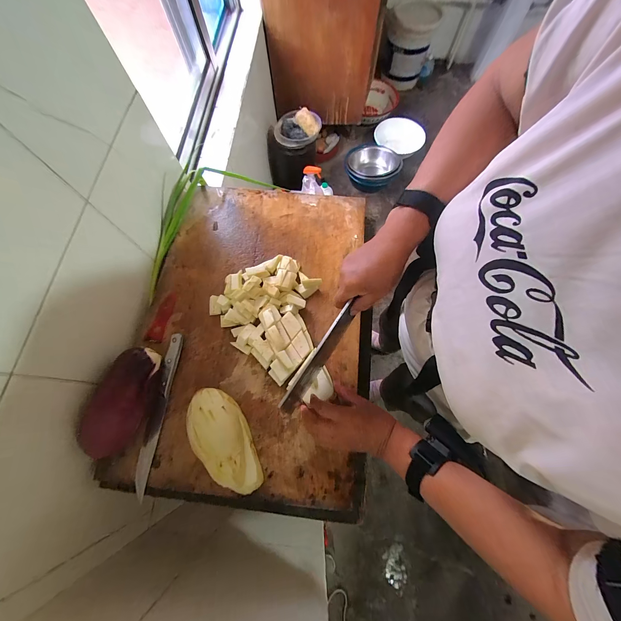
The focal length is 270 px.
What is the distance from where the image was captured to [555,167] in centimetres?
18.4

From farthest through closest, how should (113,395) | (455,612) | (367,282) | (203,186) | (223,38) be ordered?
(223,38) > (455,612) > (203,186) > (113,395) > (367,282)

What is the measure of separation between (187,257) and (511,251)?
1.717 ft

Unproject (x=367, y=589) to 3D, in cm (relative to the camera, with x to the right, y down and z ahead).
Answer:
(20.1, 98.0, 93.4)

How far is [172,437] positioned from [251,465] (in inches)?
5.31

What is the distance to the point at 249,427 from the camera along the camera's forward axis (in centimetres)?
42.3

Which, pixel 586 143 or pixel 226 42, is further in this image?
pixel 226 42

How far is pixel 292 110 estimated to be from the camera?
51.88 inches

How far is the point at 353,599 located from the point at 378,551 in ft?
0.529

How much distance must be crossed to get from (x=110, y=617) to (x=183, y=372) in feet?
1.051

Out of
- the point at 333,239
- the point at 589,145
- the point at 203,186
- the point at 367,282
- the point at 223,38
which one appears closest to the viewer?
the point at 589,145

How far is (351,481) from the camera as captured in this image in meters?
0.412

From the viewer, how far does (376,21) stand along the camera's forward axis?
1160 mm

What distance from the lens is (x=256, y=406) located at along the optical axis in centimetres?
44.0

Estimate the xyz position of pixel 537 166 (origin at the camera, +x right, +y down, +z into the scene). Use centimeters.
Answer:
(16.7, -10.6, 19.6)

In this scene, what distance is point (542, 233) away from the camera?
18.7 cm

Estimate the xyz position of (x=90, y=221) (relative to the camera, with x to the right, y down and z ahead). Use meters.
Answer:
(-0.339, -0.137, 0.411)

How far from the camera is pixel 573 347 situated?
0.590 feet

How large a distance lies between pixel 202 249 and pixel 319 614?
2.072 feet

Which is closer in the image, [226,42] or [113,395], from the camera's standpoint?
[113,395]

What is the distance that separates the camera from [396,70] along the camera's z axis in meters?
1.551

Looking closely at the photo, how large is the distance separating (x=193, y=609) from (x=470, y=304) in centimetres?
55.2

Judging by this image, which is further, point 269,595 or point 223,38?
point 223,38
